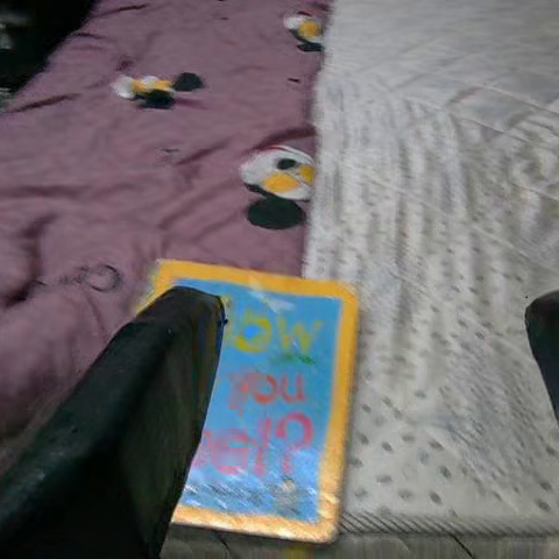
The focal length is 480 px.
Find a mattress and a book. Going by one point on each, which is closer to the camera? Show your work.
Mattress: pixel (516, 151), depth ≈ 56.8 cm
Book: pixel (267, 466), depth ≈ 28.9 cm
Comparison: 28.9 < 56.8
Closer to the camera: book
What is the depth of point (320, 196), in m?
0.522
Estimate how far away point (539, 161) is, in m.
0.551
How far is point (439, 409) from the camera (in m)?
0.332
